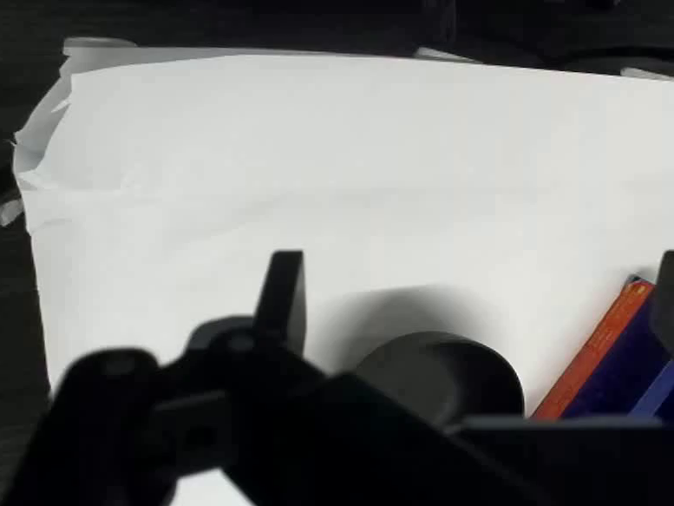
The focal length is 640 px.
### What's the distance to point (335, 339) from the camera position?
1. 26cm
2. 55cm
2

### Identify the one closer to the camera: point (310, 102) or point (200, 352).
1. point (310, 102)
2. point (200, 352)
2

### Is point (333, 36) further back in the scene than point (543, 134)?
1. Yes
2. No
1

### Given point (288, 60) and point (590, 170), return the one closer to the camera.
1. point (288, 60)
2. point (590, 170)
1

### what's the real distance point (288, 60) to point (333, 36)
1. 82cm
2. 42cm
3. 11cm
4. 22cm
1

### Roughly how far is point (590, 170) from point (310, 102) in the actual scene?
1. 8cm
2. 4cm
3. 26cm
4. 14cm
3

